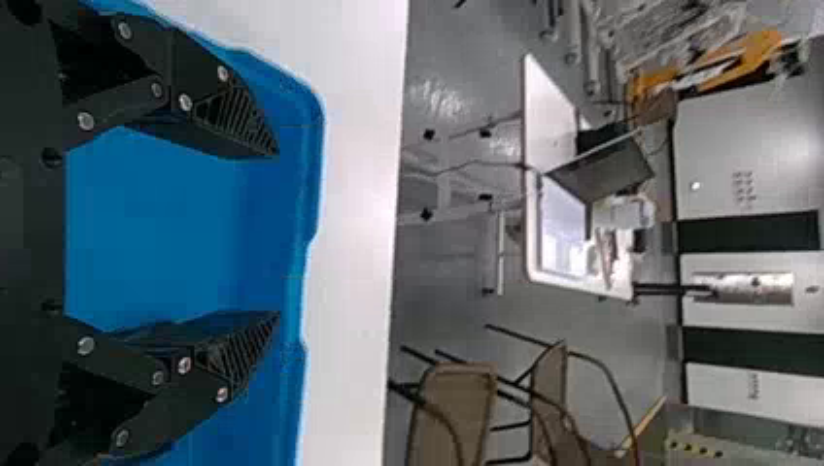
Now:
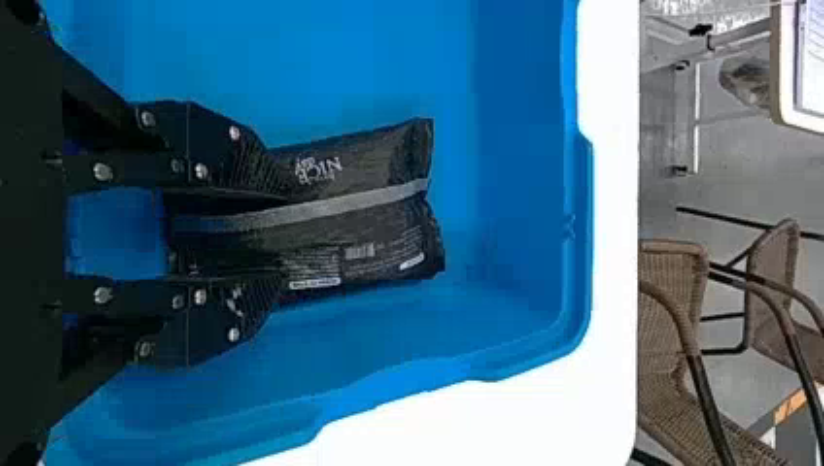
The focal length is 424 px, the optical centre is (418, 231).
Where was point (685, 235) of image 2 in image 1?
[492, 350]
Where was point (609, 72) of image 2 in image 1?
[364, 262]
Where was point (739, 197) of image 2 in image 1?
[535, 316]
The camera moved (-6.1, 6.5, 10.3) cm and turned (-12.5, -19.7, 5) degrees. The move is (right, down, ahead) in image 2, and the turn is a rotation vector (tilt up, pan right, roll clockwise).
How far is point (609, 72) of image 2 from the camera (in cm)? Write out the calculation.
Match in image 1: (364, 262)
Lens distortion: small
Corrected for the turn = (364, 262) rotated by (12.5, 19.7, -5) degrees = (511, 166)
Disparity in x = 511 − 609 = -98 px
Pixels from centre = 511 − 418 = 93 px
Depth = (focal length × move right − pixels from centre × move ahead) ÷ disparity = (424 × (-6.1) − 93 × 10.3) ÷ (-98) = (-2586.4 − 957.9) ÷ (-98) = -3544.3 ÷ (-98) = 36.2 cm
